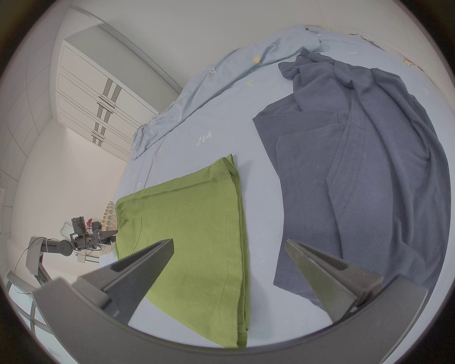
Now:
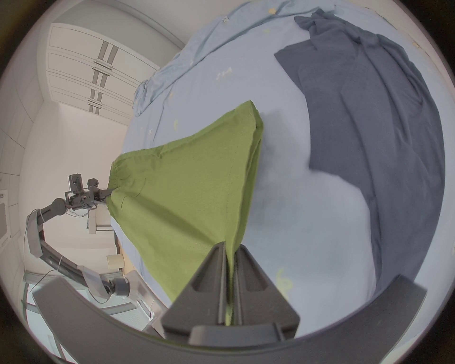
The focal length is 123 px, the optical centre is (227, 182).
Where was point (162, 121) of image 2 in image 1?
[149, 178]
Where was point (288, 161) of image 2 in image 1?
[254, 271]
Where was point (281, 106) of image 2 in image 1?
[253, 198]
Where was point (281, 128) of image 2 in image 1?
[249, 229]
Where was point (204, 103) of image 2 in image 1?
[183, 173]
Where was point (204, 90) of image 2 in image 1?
[185, 156]
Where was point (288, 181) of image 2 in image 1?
[252, 293]
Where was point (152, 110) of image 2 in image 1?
[144, 160]
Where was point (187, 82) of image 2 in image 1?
[174, 140]
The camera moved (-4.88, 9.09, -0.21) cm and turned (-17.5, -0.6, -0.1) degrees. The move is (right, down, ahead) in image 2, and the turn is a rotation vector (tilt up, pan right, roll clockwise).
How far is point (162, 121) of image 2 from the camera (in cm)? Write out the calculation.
Same point in image 1: (149, 178)
Lens distortion: too large to triangulate
Estimated depth ≈ 41.1 cm
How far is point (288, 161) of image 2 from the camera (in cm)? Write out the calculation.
Same point in image 1: (254, 271)
Lens distortion: too large to triangulate
Estimated depth ≈ 15.2 cm
